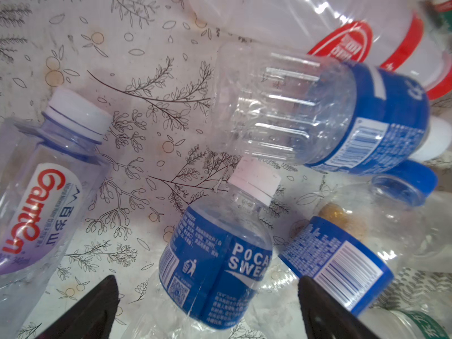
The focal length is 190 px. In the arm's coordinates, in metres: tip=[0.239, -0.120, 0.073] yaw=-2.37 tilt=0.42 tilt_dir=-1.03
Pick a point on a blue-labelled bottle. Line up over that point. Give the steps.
Blue-labelled bottle: at (216, 264)
Spot straight below the gripper: (206, 279)
Error right in the picture ≈ 0.005 m
Error up in the picture ≈ 0.008 m
Picture right, in the arm's axes = (cos(yaw), sin(yaw)) = (cos(-2.37), sin(-2.37)) = (-0.717, -0.697)
Picture up, in the arm's axes = (-sin(yaw), cos(yaw)) = (0.697, -0.717)
Move = error right * picture right + error up * picture up = 0.005 * (-0.717, -0.697) + 0.008 * (0.697, -0.717) = (0.002, -0.009) m
Target = tip + move = (0.239, -0.120) + (0.002, -0.009) = (0.241, -0.129) m
Distance to move = sqrt(0.002^2 + (-0.009)^2) = 0.009 m
Lined up already (within 0.02 m)? 0.009 < 0.02, so yes
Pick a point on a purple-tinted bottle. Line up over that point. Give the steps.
Purple-tinted bottle: at (19, 205)
Spot straight below the gripper: (206, 279)
Error right in the picture ≈ -0.097 m
Error up in the picture ≈ 0.038 m
Picture right, in the arm's axes = (cos(yaw), sin(yaw)) = (cos(-2.37), sin(-2.37)) = (-0.717, -0.697)
Picture up, in the arm's axes = (-sin(yaw), cos(yaw)) = (0.697, -0.717)
Move = error right * picture right + error up * picture up = -0.097 * (-0.717, -0.697) + 0.038 * (0.697, -0.717) = (0.096, 0.040) m
Target = tip + move = (0.239, -0.120) + (0.096, 0.040) = (0.335, -0.080) m
Distance to move = sqrt(0.096^2 + 0.040^2) = 0.104 m
Lined up already (within 0.02 m)? 0.104 >= 0.02, so no
